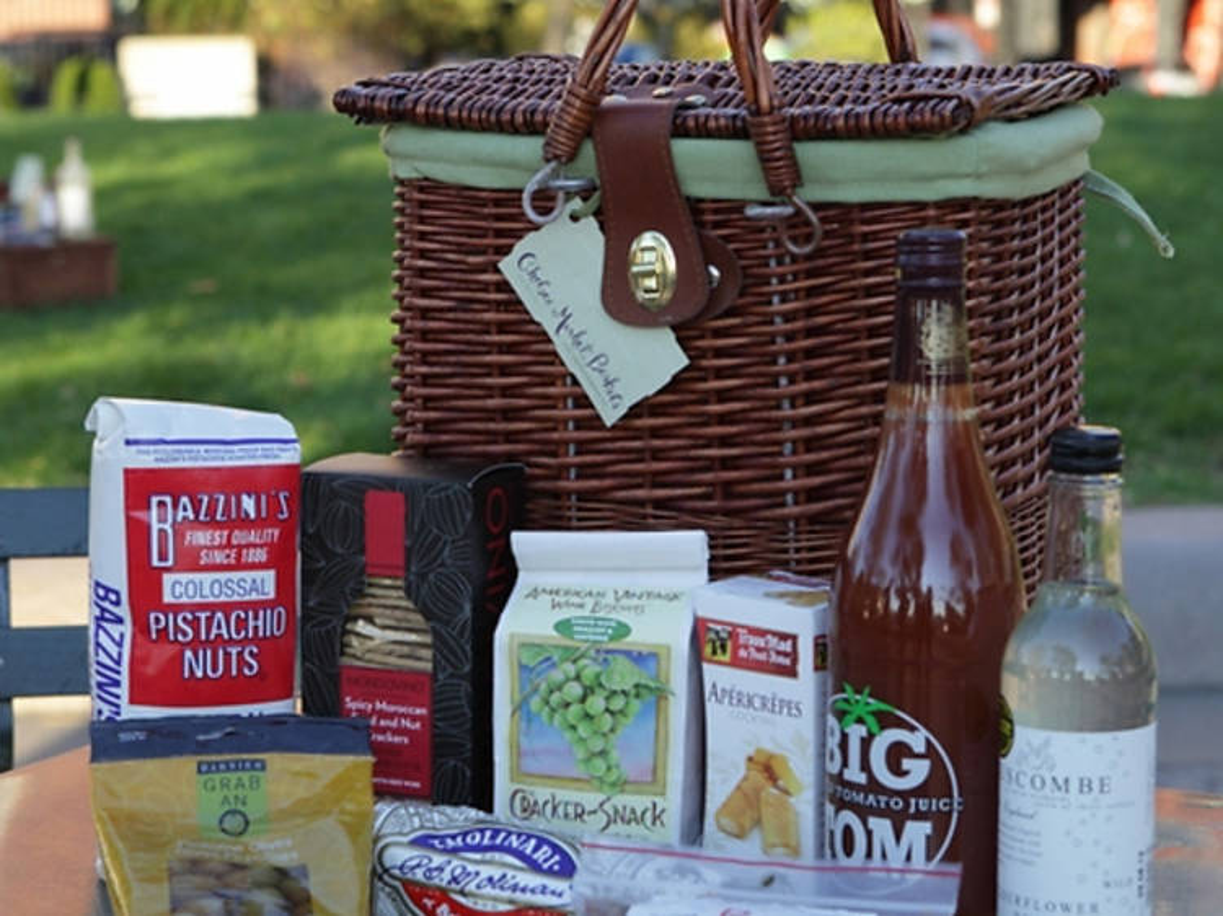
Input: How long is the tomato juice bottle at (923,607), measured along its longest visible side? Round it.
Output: 1 foot
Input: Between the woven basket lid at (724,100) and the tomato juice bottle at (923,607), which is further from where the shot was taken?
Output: the woven basket lid
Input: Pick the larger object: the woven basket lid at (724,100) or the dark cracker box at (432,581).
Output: the woven basket lid
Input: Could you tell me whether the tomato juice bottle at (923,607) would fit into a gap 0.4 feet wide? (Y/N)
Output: Y
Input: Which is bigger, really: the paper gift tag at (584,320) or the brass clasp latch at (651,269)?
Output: the paper gift tag
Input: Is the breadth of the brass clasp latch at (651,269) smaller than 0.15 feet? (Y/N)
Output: Y
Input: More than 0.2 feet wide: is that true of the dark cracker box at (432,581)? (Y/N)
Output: Y
